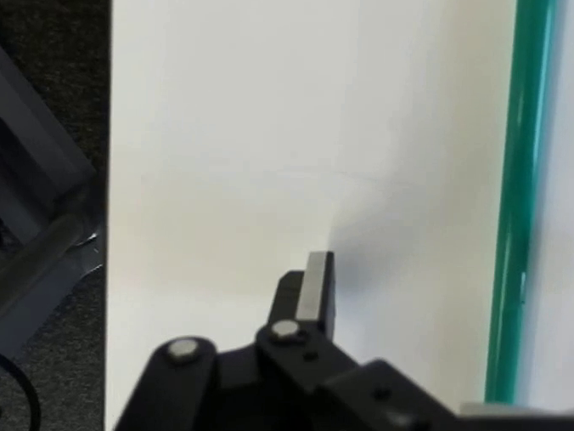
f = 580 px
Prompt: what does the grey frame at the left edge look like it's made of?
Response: It looks like painted metal.

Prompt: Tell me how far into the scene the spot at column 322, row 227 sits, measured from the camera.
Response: Estimated at 0.156 meters.

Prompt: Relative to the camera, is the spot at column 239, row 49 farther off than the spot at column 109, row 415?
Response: No.

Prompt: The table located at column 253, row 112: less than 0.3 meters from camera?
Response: Yes.

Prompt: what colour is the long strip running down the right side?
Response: green

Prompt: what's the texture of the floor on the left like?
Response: dark and speckled, like carpet

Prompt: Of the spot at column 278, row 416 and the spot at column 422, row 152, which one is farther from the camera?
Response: That's the spot at column 422, row 152.

